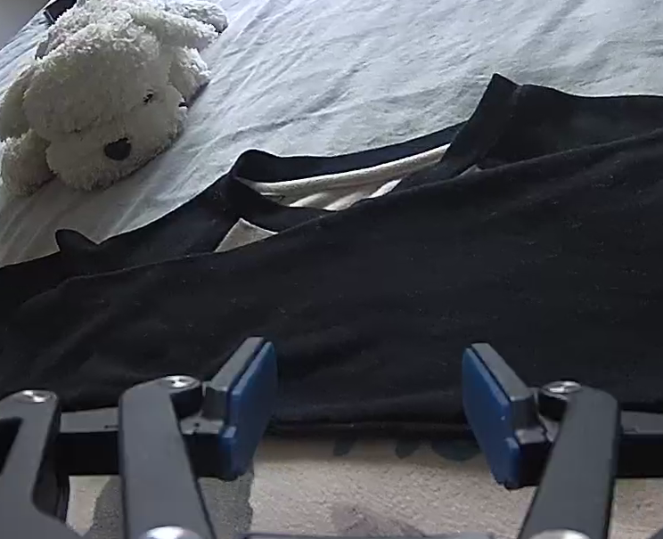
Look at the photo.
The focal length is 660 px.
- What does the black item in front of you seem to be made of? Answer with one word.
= Fabric
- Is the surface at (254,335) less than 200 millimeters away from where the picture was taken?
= no
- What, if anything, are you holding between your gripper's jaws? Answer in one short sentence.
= My jaws are open and not holding anything.
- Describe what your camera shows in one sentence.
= An open gripper with blue pads faces a black garment spread on a light-coloured sheet, with a fluffy white stuffed animal at the upper left.
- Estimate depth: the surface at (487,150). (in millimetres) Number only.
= 291
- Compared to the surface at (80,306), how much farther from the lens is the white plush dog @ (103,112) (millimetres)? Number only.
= 117
